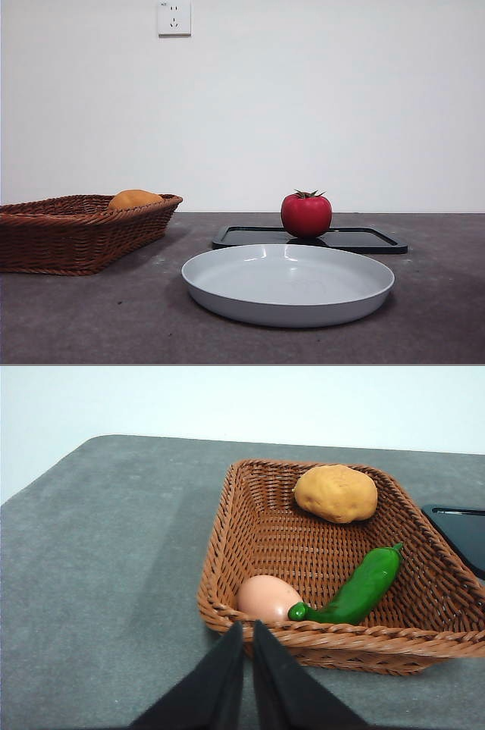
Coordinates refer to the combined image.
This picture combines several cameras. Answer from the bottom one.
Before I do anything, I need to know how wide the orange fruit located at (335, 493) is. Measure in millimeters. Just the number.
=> 64
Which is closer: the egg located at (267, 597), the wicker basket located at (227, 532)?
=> egg
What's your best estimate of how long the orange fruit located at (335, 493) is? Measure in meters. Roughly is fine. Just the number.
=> 0.09
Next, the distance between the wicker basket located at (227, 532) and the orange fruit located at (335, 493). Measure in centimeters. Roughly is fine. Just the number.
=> 15
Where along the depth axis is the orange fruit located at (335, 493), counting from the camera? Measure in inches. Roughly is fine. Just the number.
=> 15
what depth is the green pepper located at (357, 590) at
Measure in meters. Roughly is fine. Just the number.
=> 0.27
